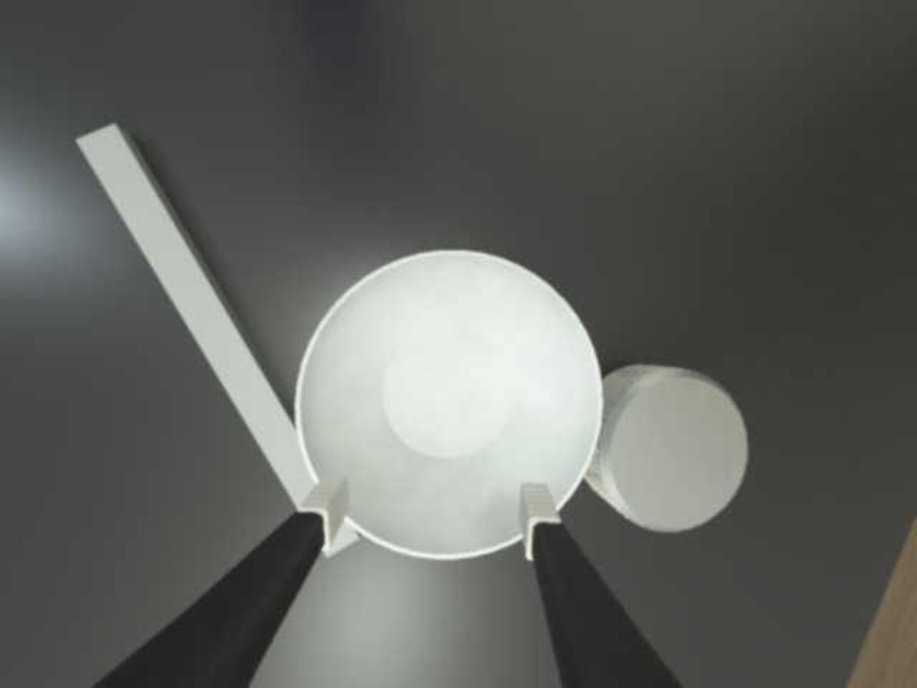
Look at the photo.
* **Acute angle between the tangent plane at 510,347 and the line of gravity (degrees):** 52
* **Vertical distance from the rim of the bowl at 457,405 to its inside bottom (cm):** 3.5
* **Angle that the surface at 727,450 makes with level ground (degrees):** 0
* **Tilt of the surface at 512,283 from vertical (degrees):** 32
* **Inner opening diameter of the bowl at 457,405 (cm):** 13.3
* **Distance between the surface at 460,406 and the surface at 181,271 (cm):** 15.4
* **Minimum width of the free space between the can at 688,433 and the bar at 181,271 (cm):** 12.7
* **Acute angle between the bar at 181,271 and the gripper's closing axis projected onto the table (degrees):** 60
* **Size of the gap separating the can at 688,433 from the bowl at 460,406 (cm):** 1.2
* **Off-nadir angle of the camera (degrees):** 7
